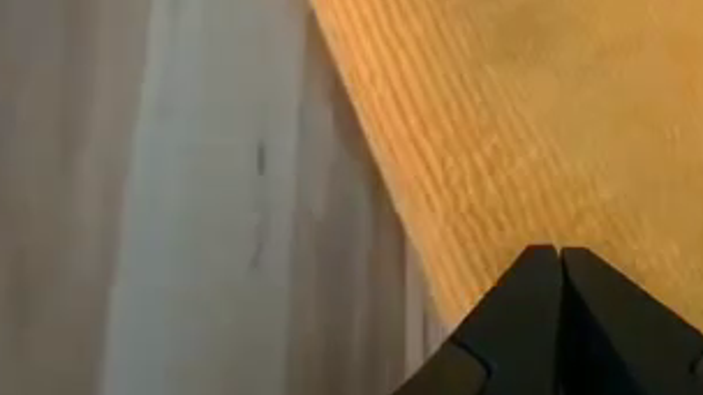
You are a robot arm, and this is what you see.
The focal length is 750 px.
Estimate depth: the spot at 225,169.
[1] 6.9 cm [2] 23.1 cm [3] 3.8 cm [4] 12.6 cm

4

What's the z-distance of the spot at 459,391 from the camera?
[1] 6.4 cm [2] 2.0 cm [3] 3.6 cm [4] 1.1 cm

1

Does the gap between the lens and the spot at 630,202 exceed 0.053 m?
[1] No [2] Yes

2

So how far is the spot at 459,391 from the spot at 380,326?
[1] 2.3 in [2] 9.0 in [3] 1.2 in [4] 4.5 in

1

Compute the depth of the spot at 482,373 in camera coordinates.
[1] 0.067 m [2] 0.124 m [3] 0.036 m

1

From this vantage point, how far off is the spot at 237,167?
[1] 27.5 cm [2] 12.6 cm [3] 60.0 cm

2

